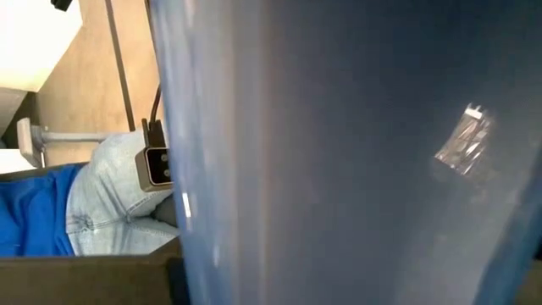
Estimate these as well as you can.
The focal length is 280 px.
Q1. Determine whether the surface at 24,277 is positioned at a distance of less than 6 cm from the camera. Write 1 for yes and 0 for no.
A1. 1

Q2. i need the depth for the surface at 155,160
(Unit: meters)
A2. From the lens, the surface at 155,160 is about 0.309 m away.

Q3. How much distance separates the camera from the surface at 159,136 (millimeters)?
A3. The distance between the lens and the surface at 159,136 is 335 mm.

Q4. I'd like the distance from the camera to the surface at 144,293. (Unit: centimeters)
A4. The surface at 144,293 sits 3.6 cm from the camera.

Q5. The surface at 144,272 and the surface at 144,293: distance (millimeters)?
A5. The surface at 144,293 lies at a distance from the surface at 144,272 of about 4 mm.

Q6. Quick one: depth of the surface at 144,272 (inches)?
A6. Along the camera's viewing axis, the surface at 144,272 is 1.4 in out.

